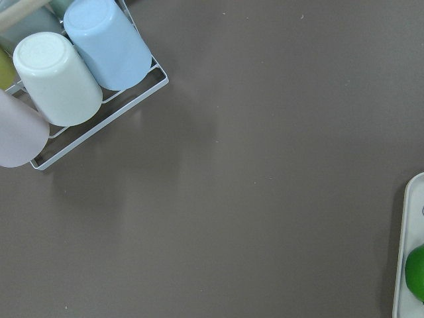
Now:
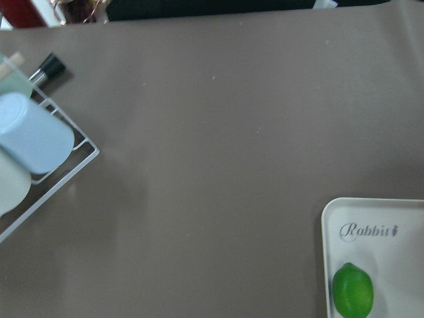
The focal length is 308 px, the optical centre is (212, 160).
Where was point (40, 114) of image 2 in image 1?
[125, 22]
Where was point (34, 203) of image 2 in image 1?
[98, 124]
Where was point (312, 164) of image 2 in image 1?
[404, 129]
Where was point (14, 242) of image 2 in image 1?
[76, 160]
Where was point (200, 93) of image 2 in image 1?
[287, 30]
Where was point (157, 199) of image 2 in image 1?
[225, 140]
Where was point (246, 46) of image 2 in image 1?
out of view
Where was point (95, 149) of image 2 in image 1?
[165, 77]
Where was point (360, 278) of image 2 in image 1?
out of view
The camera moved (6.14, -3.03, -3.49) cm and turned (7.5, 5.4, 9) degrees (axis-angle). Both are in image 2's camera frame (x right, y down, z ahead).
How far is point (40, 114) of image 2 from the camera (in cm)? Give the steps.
Match in image 1: (125, 22)
Lens distortion: small
Without the rotation = (125, 22) rotated by (-7.5, -5.4, -9) degrees = (80, 81)
Parallax in x = 80 - 40 = 40 px
Pixels from centre = 80 - 212 = -132 px
Depth = (focal length * move right - pixels from centre * move ahead) / parallax = (308 * 6.14 - (-132) * (-3.49)) / 40 = (1891.12 - 460.68) / 40 = 1430.44 / 40 = 35.8 cm
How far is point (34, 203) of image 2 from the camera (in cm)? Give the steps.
Match in image 1: (98, 124)
Lens distortion: small
Without the rotation = (98, 124) rotated by (-7.5, -5.4, -9) degrees = (63, 185)
Parallax in x = 63 - 34 = 29 px
Pixels from centre = 63 - 212 = -149 px
Depth = (focal length * move right - pixels from centre * move ahead) / parallax = (308 * 6.14 - (-149) * (-3.49)) / 29 = (1891.12 - 520.01) / 29 = 1371.11 / 29 = 47.3 cm
